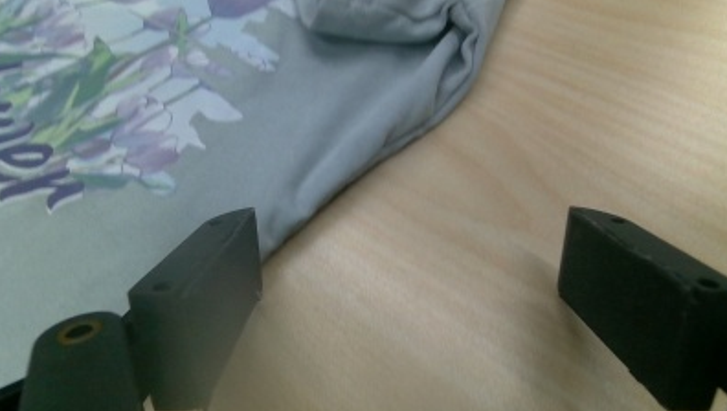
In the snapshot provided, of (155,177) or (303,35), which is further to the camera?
(303,35)

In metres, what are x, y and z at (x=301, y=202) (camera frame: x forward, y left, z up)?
(0.114, 0.017, 0.001)

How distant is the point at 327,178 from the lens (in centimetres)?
11.8

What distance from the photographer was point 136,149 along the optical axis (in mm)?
132

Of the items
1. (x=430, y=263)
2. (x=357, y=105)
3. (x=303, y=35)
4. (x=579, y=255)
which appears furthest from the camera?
(x=303, y=35)

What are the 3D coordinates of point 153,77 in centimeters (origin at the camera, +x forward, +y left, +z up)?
(14.9, 7.8, 4.7)

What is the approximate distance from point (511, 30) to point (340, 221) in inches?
4.30

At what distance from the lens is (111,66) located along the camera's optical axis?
15.4 centimetres

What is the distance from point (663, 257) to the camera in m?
0.065

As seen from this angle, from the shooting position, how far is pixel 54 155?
0.133m

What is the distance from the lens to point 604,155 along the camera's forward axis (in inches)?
4.95

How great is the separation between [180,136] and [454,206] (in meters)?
0.092

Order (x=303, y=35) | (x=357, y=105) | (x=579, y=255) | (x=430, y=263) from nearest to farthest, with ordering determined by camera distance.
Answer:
1. (x=579, y=255)
2. (x=430, y=263)
3. (x=357, y=105)
4. (x=303, y=35)

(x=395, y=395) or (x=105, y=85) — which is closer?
(x=395, y=395)

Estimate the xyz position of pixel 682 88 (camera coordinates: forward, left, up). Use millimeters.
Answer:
(140, -115, 42)

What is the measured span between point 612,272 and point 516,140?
0.067m

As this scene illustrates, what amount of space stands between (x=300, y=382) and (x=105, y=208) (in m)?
0.079

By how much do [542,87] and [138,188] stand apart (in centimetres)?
14.0

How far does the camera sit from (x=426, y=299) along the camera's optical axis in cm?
10.4

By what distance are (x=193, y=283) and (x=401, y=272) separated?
58 mm

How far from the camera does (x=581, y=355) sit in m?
0.095

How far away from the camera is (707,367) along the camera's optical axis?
0.060 metres

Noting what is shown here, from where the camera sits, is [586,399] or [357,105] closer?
[586,399]
